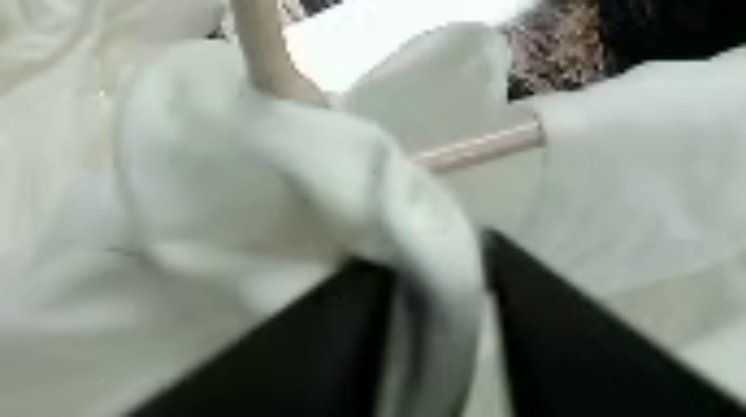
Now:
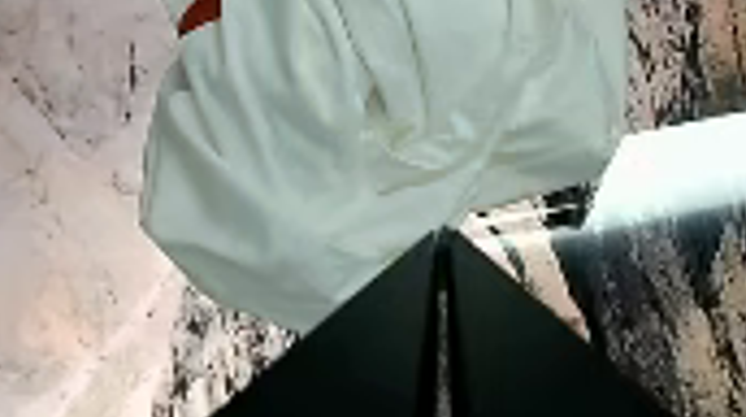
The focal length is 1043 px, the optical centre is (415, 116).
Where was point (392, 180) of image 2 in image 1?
[4, 78]
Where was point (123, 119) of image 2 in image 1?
out of view
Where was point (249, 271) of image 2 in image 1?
out of view
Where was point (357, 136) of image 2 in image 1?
out of view
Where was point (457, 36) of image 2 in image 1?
out of view
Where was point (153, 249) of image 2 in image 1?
out of view
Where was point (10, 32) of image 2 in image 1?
out of view
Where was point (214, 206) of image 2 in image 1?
out of view
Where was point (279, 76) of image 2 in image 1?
out of view
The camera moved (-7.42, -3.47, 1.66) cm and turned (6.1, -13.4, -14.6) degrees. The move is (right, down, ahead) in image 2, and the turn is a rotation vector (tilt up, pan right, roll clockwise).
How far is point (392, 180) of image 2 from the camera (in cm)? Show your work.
Match in image 1: (4, 78)
Lens distortion: small
Corrected for the turn = (4, 78) rotated by (-6.1, 13.4, 14.6) degrees = (272, 121)
Parallax in x = 272 - 392 = -120 px
Pixels from centre = 272 - 415 = -143 px
Depth = (focal length * move right - pixels from centre * move ahead) / parallax = (1043 * (-7.42) - (-143) * 1.66) / (-120) = (-7739.06 - (-237.38)) / (-120) = -7501.68 / (-120) = 62.5 cm
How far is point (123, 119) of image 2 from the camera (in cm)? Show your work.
Match in image 1: out of view, so can't triangulate
Estimated depth ≈ 67.7 cm
